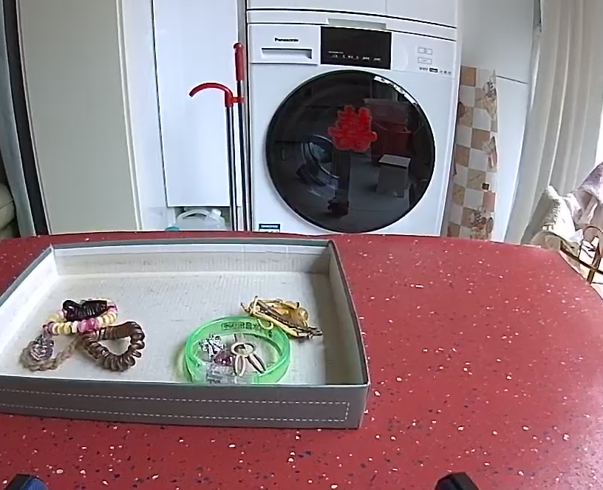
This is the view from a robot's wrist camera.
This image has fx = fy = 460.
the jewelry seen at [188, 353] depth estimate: 305 millimeters
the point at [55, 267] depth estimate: 428 millimeters
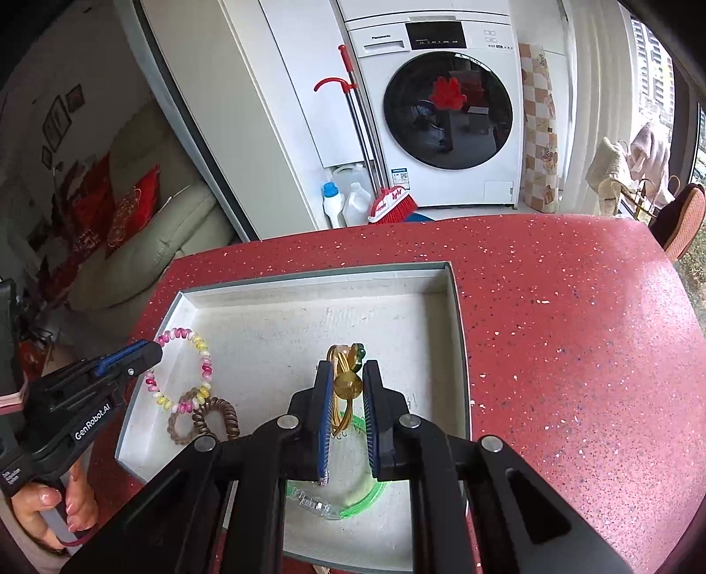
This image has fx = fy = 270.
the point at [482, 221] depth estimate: 266 millimeters
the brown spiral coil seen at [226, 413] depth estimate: 196 millimeters
